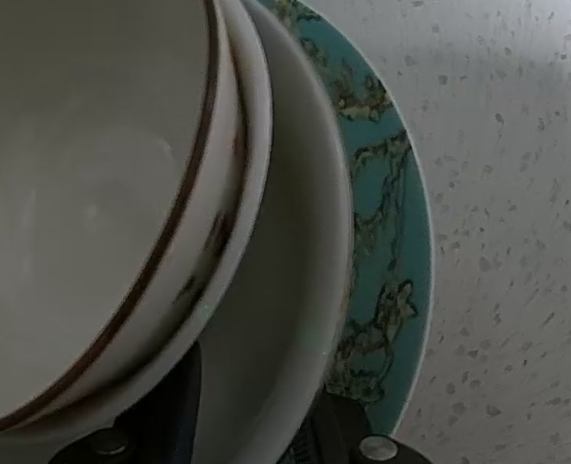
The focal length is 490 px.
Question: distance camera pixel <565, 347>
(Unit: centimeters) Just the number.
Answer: 11.8

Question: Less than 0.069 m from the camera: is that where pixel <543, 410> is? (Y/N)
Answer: N

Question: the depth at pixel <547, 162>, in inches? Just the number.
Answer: 5.0

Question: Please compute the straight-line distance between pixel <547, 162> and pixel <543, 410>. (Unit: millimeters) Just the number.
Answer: 71

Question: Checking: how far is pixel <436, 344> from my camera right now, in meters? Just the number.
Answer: 0.130

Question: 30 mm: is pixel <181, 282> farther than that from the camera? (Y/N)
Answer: Y

